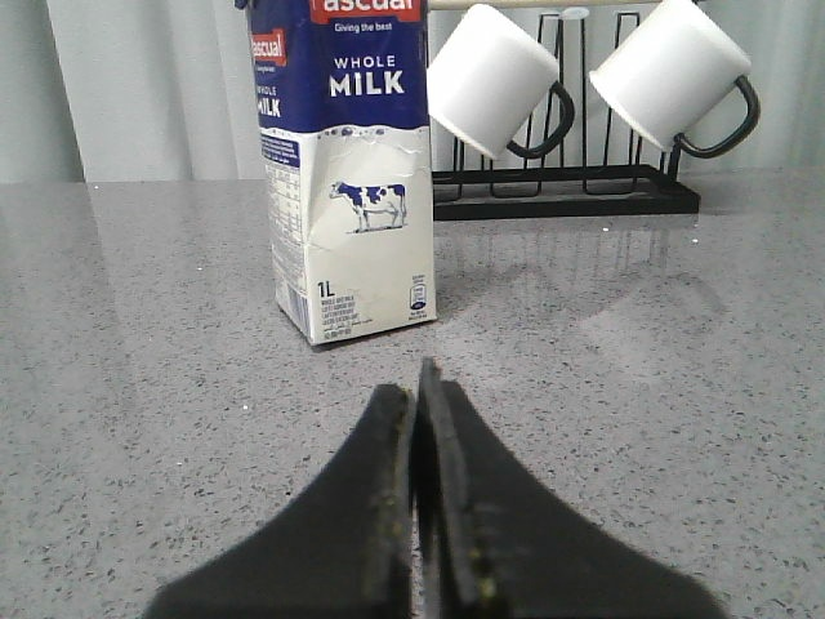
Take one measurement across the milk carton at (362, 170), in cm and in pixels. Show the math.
Actual size ~ 8.8 cm
Opposite edges: (265, 173), (430, 168)
Apparent size = sqrt((430 - 265)**2 + (173 - 168)**2) = 165 px
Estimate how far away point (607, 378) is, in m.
0.30
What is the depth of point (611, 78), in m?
0.50
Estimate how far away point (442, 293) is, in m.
0.40
